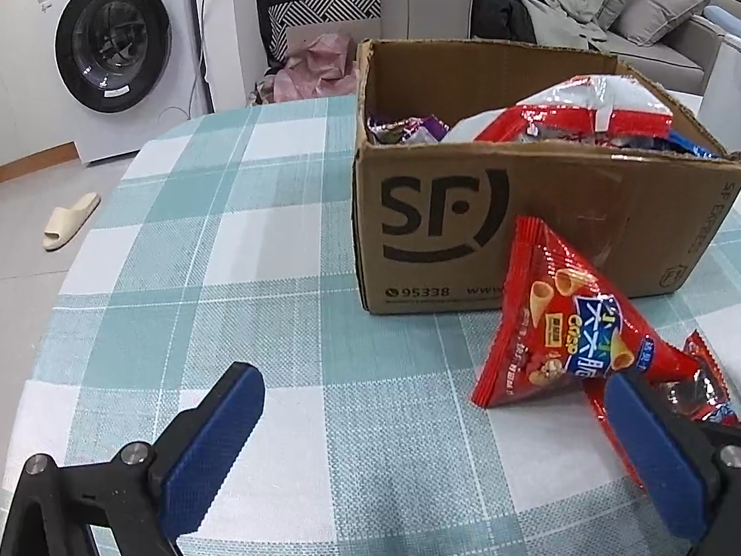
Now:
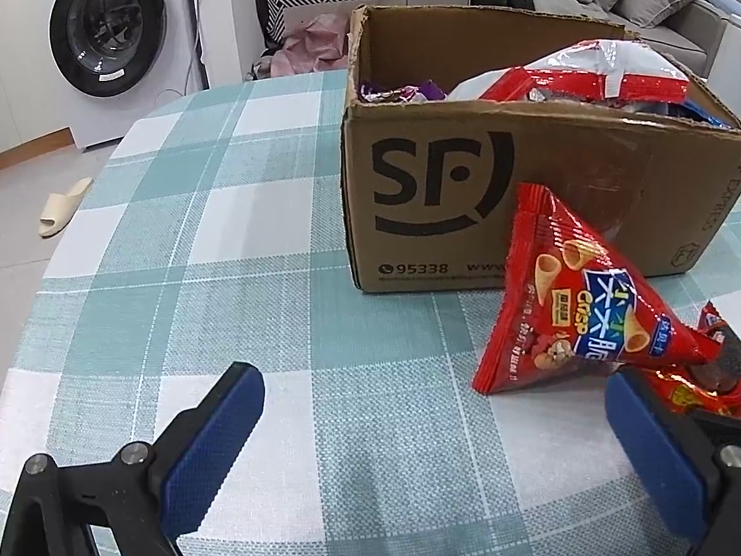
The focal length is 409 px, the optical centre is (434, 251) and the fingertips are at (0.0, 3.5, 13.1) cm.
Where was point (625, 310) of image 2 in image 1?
[612, 332]
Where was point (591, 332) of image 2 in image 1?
[580, 352]
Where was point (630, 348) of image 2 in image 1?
[616, 366]
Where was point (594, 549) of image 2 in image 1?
[586, 549]
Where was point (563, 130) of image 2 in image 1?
[554, 167]
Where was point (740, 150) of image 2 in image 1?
[722, 178]
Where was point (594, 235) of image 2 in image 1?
[584, 263]
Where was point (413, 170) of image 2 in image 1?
[418, 204]
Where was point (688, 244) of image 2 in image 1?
[675, 266]
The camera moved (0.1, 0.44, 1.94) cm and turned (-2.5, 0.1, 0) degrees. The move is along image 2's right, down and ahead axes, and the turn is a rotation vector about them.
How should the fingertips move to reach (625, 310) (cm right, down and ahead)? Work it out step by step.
In image 1: (612, 332)
Lens distortion: too large to triangulate
Depth by eye ≈ 16.7 cm
Right of the camera ≈ 8.6 cm
Down from the camera ≈ 2.6 cm
Offset = (right, down, depth) - fingertips = (8.6, 2.6, 16.7) - (0.0, 3.5, 13.1) = (8.6, -0.9, 3.6) cm
Between the fingers? no
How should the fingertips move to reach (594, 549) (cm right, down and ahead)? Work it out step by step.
In image 1: (586, 549)
Lens distortion: too large to triangulate
Depth by eye ≈ 14.5 cm
Right of the camera ≈ 7.6 cm
Down from the camera ≈ 14.2 cm
Offset = (right, down, depth) - fingertips = (7.6, 14.2, 14.5) - (0.0, 3.5, 13.1) = (7.6, 10.7, 1.4) cm
Between the fingers? no
